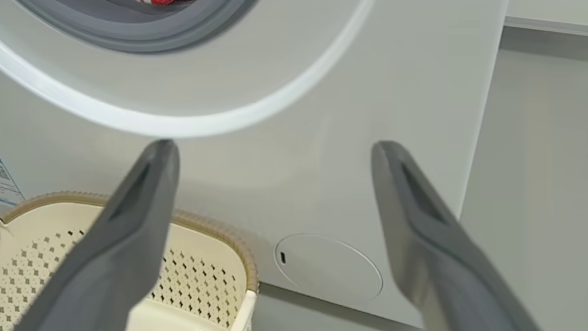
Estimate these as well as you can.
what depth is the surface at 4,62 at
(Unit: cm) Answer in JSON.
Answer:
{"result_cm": 45}
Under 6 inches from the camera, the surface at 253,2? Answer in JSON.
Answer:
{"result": false}
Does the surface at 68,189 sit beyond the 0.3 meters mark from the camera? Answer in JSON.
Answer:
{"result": true}
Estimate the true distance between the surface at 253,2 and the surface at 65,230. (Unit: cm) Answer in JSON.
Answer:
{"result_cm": 33}
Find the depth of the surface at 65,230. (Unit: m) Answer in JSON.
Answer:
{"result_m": 0.52}
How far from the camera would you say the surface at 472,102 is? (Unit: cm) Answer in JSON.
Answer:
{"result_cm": 33}
